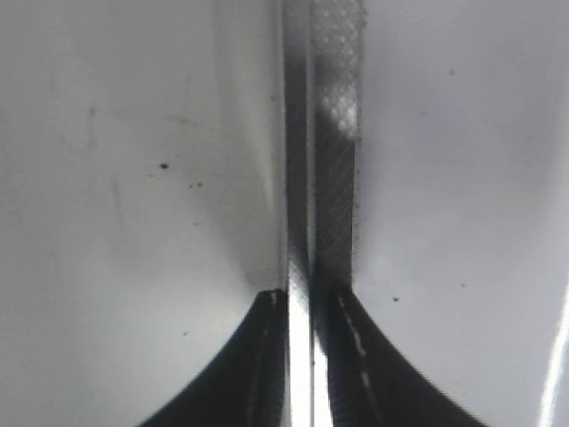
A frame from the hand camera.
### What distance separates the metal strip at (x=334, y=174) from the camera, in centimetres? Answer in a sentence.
From the lens, the metal strip at (x=334, y=174) is about 11 cm away.

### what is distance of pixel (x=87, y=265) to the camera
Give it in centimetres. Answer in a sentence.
Pixel (x=87, y=265) lies at roughly 12 cm from the camera.

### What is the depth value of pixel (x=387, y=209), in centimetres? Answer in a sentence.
The distance from the camera to pixel (x=387, y=209) is 11 cm.

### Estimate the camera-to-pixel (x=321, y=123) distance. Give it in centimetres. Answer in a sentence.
The estimated depth of pixel (x=321, y=123) from the camera is 10 cm.

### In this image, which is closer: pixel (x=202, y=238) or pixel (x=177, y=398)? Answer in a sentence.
Of pixel (x=202, y=238) and pixel (x=177, y=398), the one in front from the camera's view is pixel (x=177, y=398).

